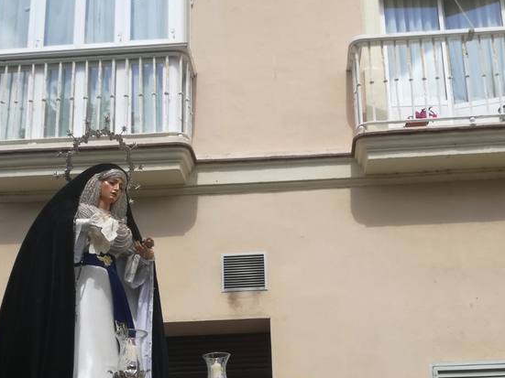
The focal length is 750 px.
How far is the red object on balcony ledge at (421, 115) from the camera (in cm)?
830.5
